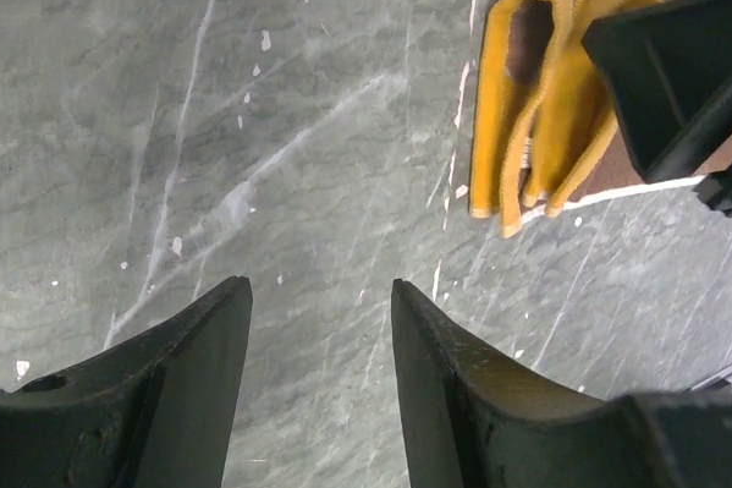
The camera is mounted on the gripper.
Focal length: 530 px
### Determine the left-right offset of the cloth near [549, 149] from the fingertips.
[A] right 10.8 centimetres
[B] left 10.8 centimetres
[A] right 10.8 centimetres

### How far to go forward till I'm level with the cloth?
[A] 11.5 centimetres
[B] 5.8 centimetres
[A] 11.5 centimetres

